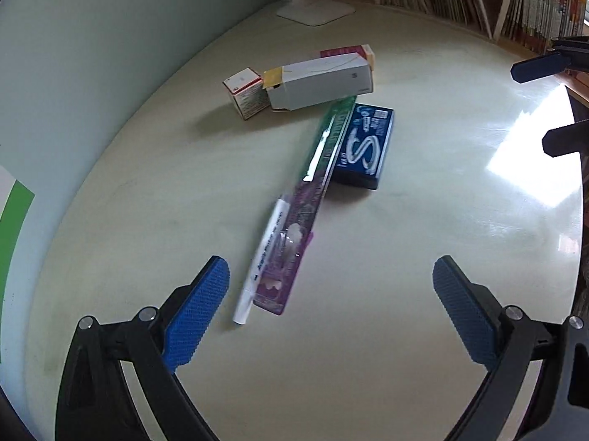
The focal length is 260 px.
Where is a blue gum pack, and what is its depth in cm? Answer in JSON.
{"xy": [366, 146], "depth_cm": 22.7}
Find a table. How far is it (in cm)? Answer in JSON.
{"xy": [413, 369], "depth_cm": 15.3}
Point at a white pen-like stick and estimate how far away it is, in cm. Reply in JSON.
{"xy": [264, 253], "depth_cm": 20.6}
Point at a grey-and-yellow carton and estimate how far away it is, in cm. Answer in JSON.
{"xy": [320, 86], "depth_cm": 25.4}
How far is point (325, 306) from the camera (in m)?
0.18
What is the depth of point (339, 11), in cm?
41.0
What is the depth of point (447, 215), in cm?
21.1
